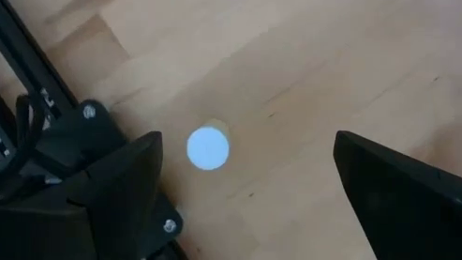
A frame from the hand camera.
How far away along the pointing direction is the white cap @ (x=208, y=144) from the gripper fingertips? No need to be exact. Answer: 0.07 meters
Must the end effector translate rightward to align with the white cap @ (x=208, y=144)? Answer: Nope
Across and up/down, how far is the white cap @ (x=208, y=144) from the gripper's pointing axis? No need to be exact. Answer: 0.02 meters to the left, then 0.04 meters down
